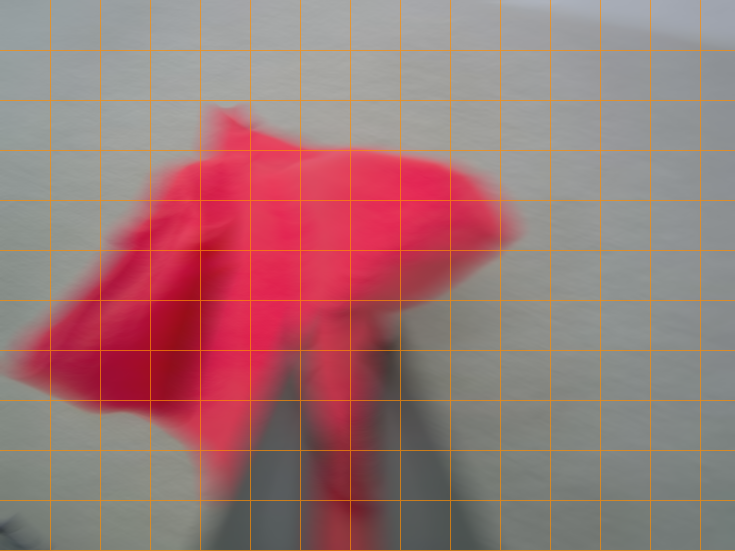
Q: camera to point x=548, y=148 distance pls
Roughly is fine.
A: 10 in.
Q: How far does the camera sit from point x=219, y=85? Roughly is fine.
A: 11 in.
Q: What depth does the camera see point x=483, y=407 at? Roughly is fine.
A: 8 in.
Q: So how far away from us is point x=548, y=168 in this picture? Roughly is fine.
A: 9 in.
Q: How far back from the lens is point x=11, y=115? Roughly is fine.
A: 12 in.
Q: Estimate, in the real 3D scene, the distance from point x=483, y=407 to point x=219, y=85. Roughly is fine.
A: 12 in.
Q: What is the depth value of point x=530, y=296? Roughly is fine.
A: 8 in.
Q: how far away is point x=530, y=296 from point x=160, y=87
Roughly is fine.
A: 13 in.
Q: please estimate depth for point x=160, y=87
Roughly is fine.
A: 12 in.
